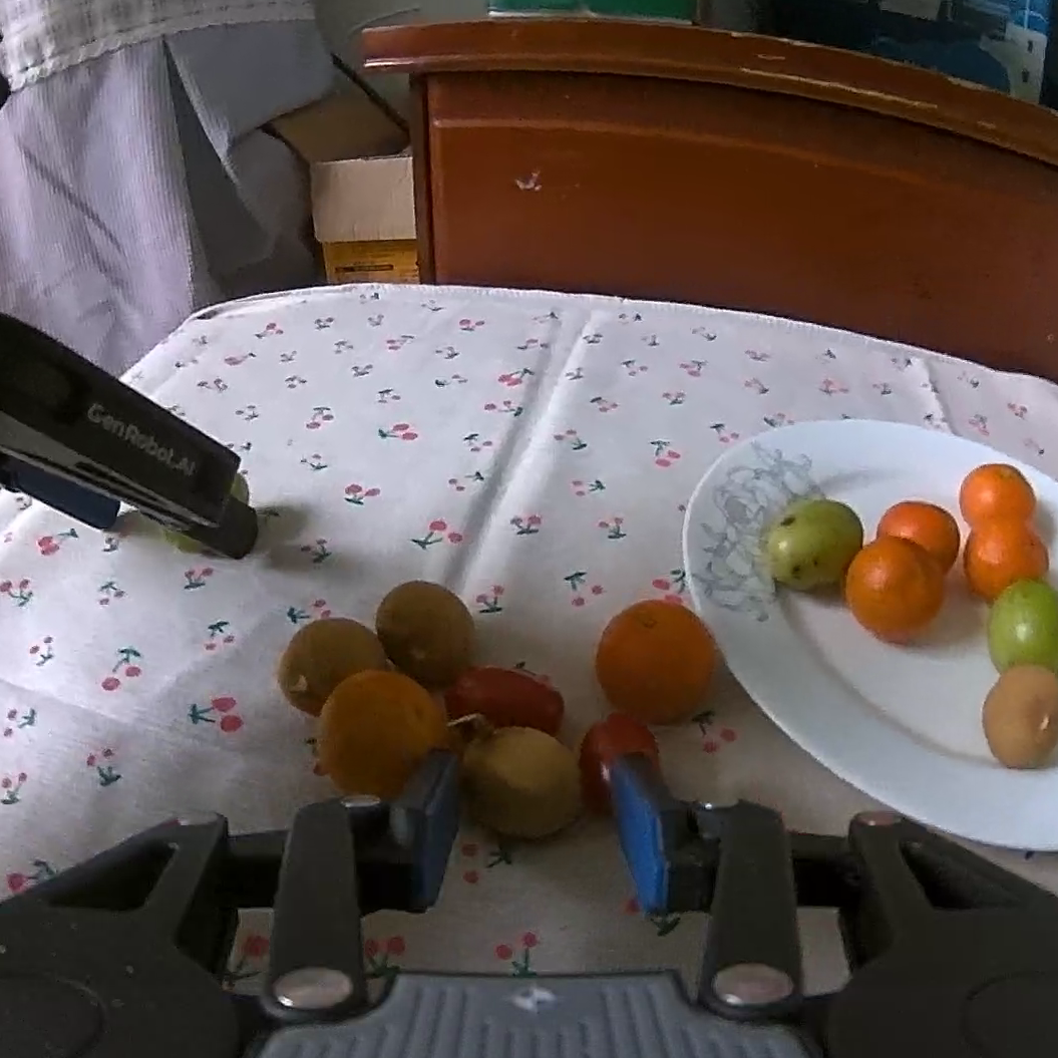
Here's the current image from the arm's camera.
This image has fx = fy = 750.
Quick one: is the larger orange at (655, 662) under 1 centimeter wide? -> No
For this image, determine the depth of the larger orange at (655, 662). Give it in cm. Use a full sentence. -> The estimated depth of the larger orange at (655, 662) from the camera is 19 centimeters.
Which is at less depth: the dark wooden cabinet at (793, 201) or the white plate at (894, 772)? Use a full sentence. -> Comparing the dark wooden cabinet at (793, 201) with the white plate at (894, 772), the nearer to the camera is the white plate.
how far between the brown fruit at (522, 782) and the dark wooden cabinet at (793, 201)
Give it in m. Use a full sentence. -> In the real scene, the brown fruit at (522, 782) and the dark wooden cabinet at (793, 201) are separated by 0.34 meters, point to point.
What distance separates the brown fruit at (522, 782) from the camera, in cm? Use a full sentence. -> Looking through the camera, the brown fruit at (522, 782) is about 16 centimeters away.
